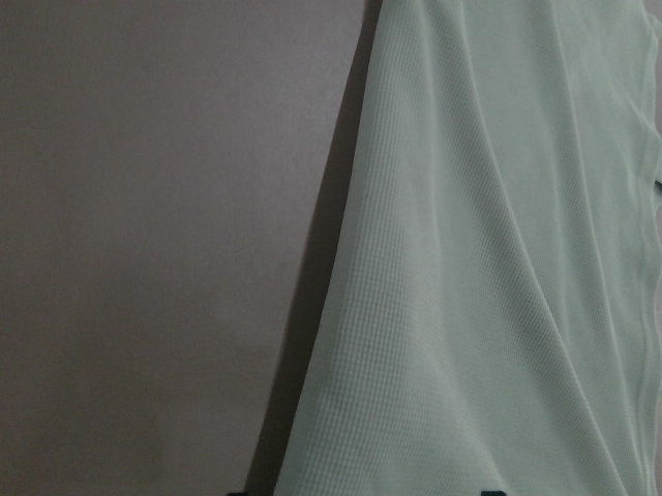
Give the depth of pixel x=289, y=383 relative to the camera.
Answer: 20.0 cm
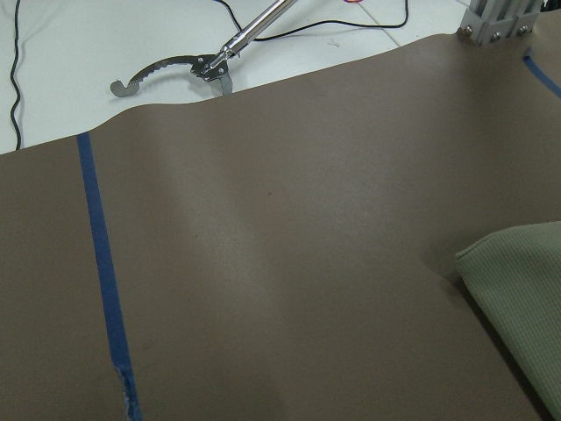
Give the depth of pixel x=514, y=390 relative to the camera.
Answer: 22.1 cm
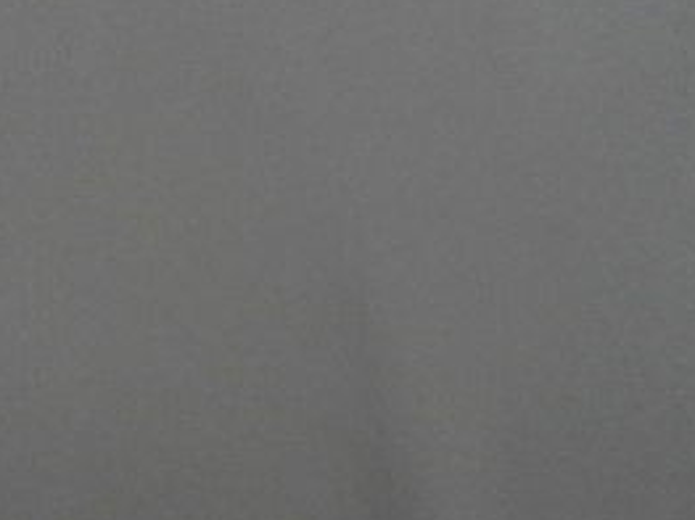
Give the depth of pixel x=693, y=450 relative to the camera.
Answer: 23.8 cm
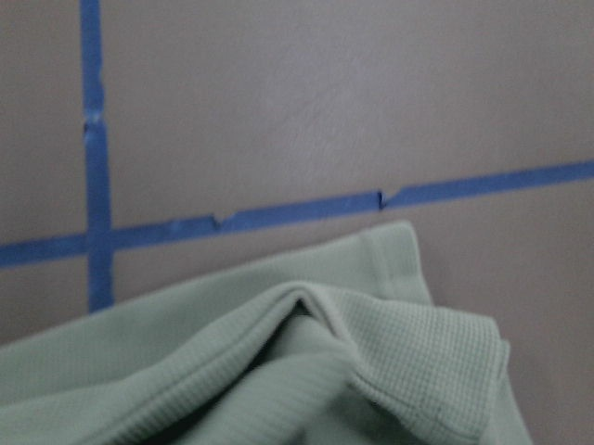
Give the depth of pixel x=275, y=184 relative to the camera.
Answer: 19.8 cm
